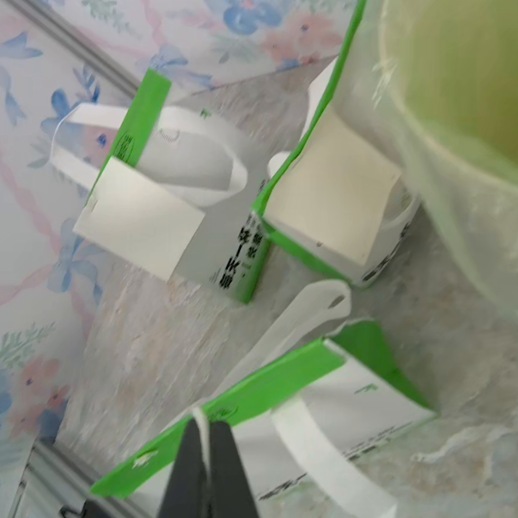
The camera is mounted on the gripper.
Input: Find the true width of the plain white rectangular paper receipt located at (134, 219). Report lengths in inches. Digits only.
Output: 4.9
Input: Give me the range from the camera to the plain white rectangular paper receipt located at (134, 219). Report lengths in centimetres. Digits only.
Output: 47.2
